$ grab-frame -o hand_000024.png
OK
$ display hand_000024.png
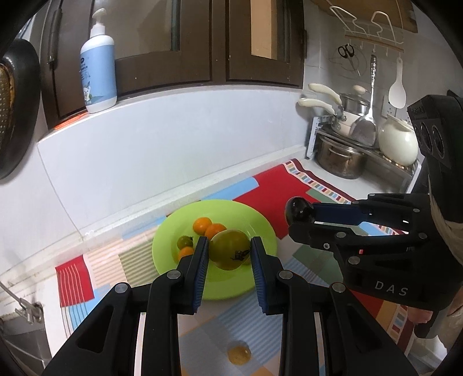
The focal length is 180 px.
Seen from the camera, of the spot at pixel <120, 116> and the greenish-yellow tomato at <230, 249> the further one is the spot at pixel <120, 116>.
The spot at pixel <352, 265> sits 7.2cm from the camera.
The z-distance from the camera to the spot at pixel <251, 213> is 35.3cm.
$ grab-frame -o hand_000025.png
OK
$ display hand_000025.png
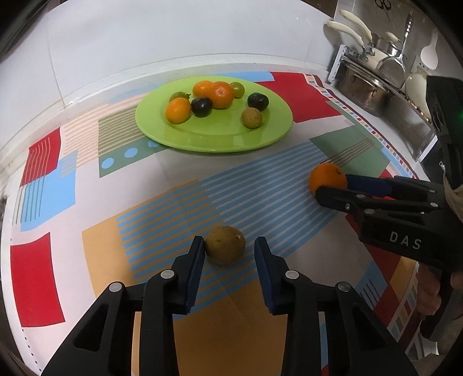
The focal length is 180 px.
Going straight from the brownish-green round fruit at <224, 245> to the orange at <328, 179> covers 11.1cm.
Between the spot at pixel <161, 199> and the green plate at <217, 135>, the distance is 9.5cm.
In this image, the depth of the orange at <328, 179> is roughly 14.5cm.
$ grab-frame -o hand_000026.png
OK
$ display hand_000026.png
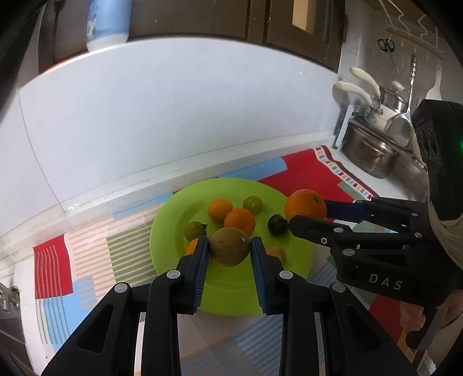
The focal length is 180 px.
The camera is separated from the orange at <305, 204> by 14.0cm.
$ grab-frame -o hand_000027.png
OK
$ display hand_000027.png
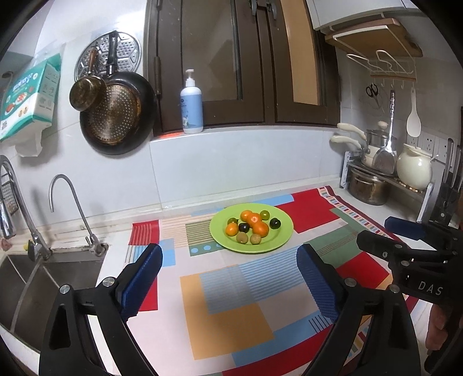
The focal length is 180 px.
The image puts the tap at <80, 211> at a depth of 34.2cm.
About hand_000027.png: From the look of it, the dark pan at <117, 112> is 32.8cm from the camera.
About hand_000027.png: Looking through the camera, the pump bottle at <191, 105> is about 42.0cm away.
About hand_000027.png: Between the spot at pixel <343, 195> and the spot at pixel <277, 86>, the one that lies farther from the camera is the spot at pixel <343, 195>.
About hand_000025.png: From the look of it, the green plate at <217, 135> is 19.3cm from the camera.
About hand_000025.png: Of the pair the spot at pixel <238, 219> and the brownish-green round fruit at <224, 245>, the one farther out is the spot at pixel <238, 219>.
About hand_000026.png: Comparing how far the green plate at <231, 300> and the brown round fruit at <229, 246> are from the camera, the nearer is the brown round fruit.
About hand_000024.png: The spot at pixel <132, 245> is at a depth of 29.5cm.
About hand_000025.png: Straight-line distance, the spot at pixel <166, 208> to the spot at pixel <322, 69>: 61.7cm.
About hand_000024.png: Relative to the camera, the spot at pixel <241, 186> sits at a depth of 43.7cm.
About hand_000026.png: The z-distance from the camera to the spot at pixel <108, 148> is 18.8cm.
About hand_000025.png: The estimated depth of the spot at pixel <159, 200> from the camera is 14.8cm.
